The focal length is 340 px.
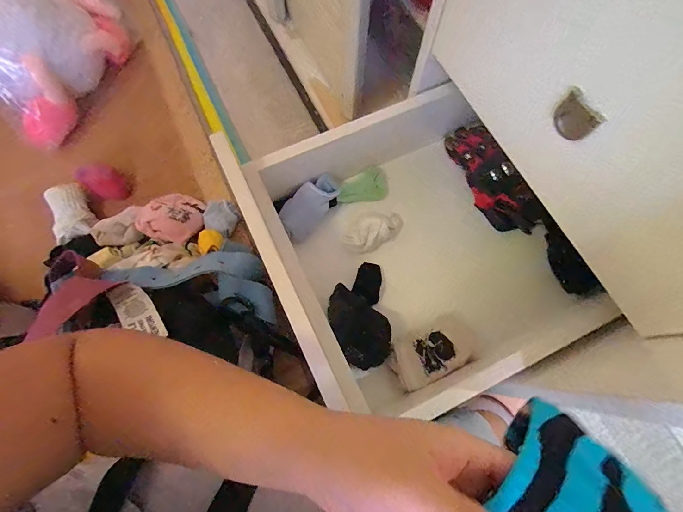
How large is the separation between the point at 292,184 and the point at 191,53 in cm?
39.9

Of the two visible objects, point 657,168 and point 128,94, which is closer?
point 657,168

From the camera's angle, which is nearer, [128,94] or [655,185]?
[655,185]

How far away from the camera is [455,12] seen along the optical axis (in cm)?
37.3

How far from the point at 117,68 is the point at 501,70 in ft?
2.30

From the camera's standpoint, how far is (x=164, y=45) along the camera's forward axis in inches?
28.30

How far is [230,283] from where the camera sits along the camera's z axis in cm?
45.7

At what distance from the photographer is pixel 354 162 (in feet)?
1.78

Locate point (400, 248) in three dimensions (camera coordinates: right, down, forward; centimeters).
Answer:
(9.5, -1.2, 54.5)

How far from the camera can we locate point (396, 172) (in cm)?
57.0

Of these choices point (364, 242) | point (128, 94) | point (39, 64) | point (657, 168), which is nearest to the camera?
point (657, 168)

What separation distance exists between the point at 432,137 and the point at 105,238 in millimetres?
528

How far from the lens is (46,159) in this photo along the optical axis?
2.131 feet

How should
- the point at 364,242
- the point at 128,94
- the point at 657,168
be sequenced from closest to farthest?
the point at 657,168 < the point at 364,242 < the point at 128,94

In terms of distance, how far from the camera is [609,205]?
1.118 feet

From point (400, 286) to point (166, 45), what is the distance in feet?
2.32

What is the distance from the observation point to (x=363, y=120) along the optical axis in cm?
47.5

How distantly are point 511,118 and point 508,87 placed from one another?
3.4 centimetres

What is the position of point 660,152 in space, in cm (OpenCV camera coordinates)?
(29.2, -9.5, 31.2)

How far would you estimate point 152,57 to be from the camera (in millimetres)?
719

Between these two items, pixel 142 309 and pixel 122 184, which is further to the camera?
pixel 122 184

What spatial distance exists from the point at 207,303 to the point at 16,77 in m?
0.49

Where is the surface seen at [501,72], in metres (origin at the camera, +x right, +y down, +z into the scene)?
(0.181, -0.207, 0.384)
